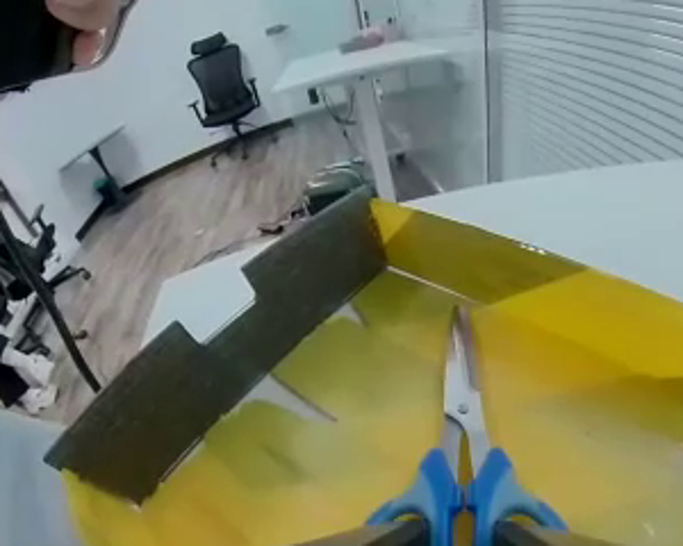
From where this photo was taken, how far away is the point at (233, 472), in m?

Estimated at 0.144 m.

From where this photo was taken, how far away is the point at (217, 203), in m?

Estimated at 2.806 m.

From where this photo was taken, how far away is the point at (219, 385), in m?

Estimated at 0.167 m.

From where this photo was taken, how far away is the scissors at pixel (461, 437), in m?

Estimated at 0.119 m.

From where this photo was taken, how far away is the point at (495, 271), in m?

Estimated at 0.155 m.

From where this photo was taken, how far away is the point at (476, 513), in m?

Estimated at 0.092 m.

